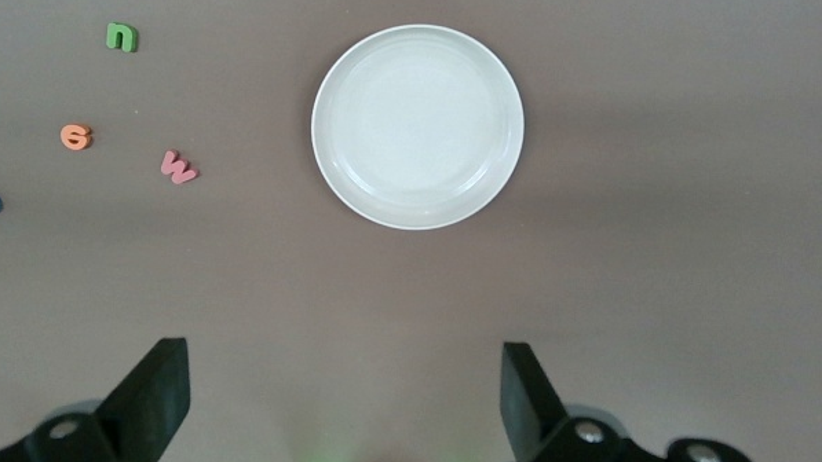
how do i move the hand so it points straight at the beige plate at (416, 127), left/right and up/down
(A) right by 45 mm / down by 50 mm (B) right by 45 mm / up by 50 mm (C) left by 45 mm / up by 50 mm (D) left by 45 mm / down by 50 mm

(B) right by 45 mm / up by 50 mm

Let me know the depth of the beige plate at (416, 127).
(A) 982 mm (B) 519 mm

(B) 519 mm

